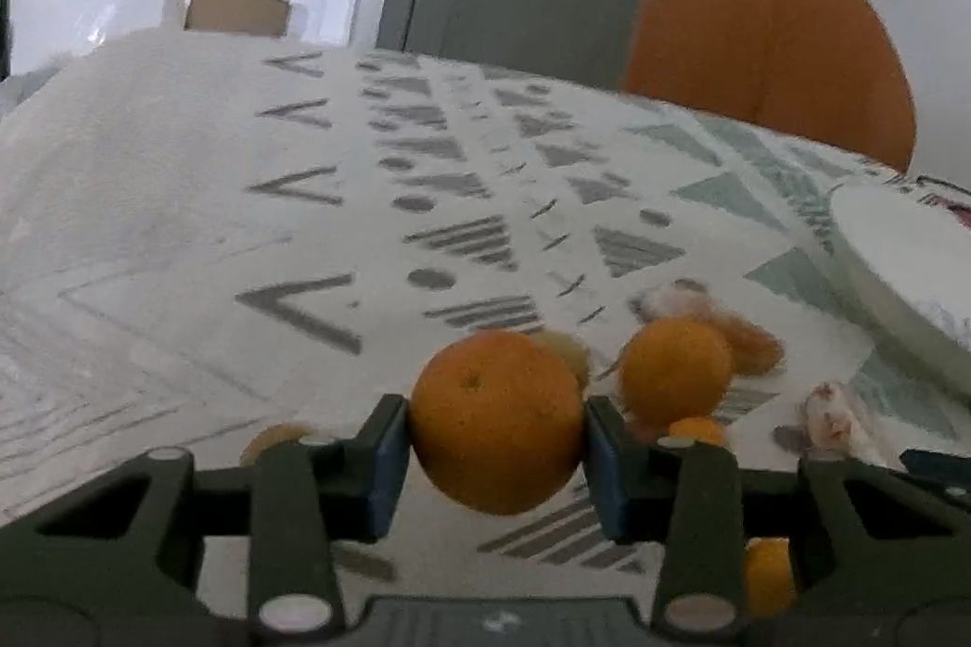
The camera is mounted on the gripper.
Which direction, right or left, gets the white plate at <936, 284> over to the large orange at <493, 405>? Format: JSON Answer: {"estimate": "left"}
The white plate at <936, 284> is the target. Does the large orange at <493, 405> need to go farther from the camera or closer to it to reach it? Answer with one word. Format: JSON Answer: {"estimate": "farther"}
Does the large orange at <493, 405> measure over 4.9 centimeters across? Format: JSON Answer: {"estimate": false}
